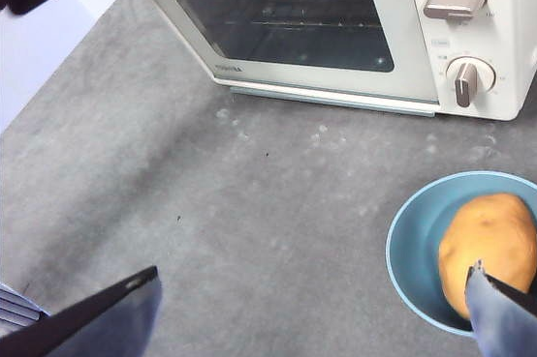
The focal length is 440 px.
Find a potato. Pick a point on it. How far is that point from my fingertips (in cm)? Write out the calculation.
Where the fingertips would meet: pixel (314, 278), depth ≈ 13.4 cm
Potato: pixel (489, 240), depth ≈ 28.9 cm
Ahead = object depth - fingertip depth = 28.9 - 13.4 = 15.5 cm
Right of the fingertips ≈ 11.5 cm
Down from the fingertips ≈ 0.5 cm
Straight-line distance = √(ahead² + right² + down²) = √(15.5² + 11.5² + 0.5²) = 19.3 cm
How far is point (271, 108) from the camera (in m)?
0.532
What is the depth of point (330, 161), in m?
0.454
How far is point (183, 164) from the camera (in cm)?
53.9
